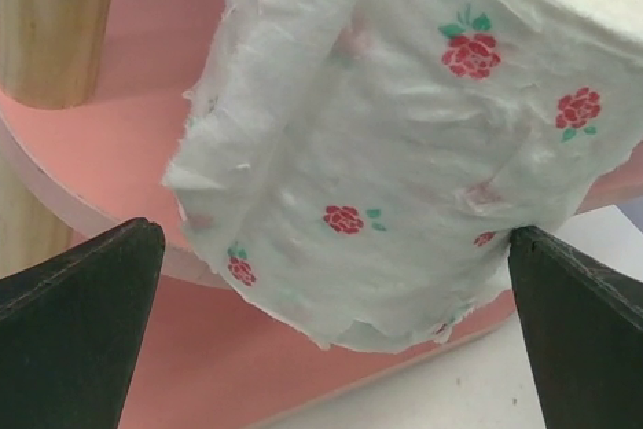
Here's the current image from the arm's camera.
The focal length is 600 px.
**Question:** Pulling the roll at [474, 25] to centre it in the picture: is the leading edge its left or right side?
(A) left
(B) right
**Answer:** A

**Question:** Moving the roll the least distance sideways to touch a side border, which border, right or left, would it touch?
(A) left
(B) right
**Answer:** B

